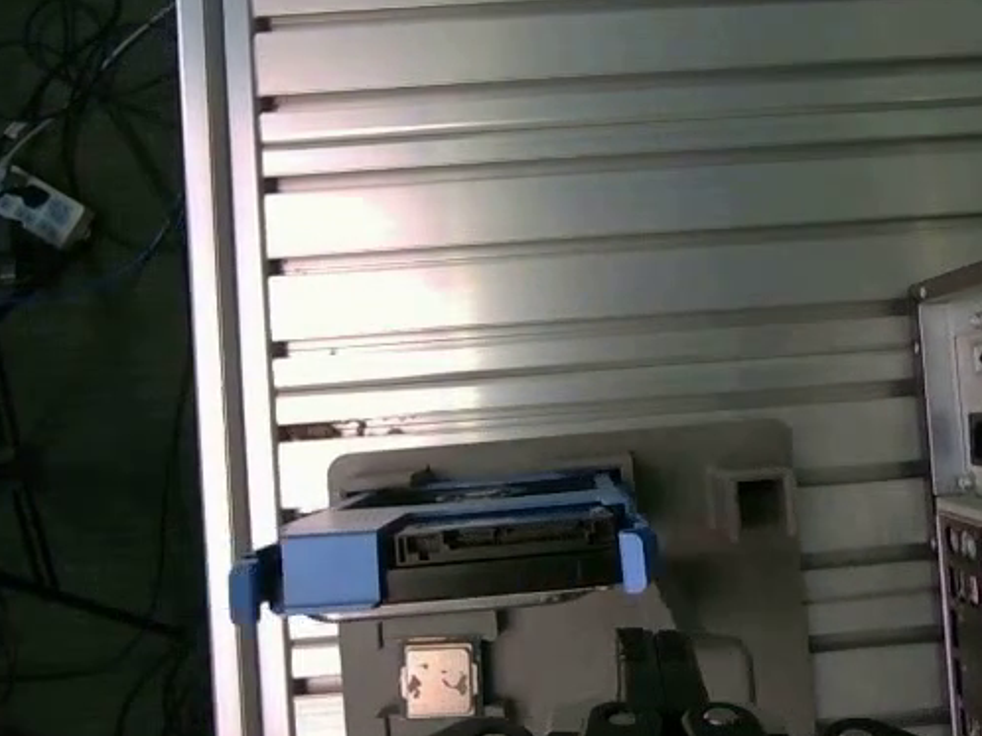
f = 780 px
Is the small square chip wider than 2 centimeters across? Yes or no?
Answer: yes
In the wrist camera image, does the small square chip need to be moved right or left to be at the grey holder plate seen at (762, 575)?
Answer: right
